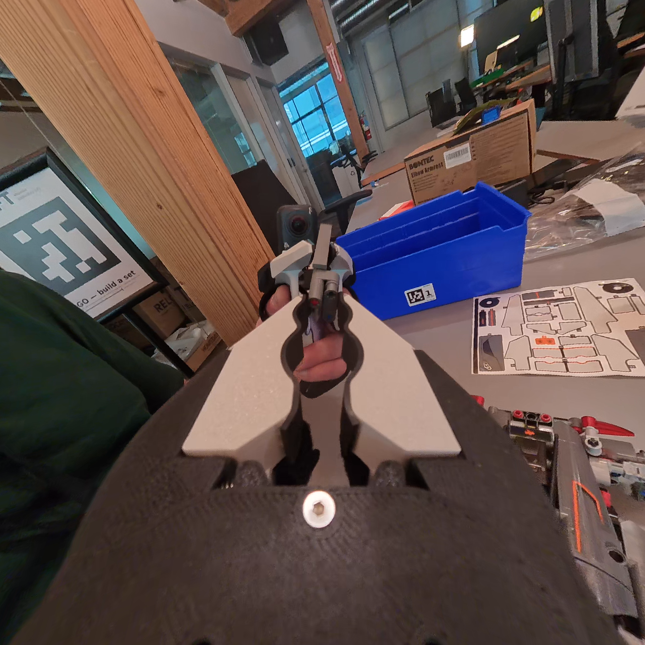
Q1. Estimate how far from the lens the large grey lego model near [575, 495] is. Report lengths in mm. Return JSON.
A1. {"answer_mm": 147}

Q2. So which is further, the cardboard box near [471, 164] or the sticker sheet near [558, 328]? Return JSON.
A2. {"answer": "cardboard box"}

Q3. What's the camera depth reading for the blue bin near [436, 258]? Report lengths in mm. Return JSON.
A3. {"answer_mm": 361}

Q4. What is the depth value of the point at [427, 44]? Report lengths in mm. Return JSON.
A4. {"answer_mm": 4953}

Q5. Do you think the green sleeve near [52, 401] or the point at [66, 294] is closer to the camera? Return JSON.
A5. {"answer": "green sleeve near [52, 401]"}

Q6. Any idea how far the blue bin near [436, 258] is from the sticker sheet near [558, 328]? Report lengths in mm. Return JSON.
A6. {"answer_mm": 155}

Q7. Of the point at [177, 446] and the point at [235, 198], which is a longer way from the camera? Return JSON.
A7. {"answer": "point at [235, 198]"}

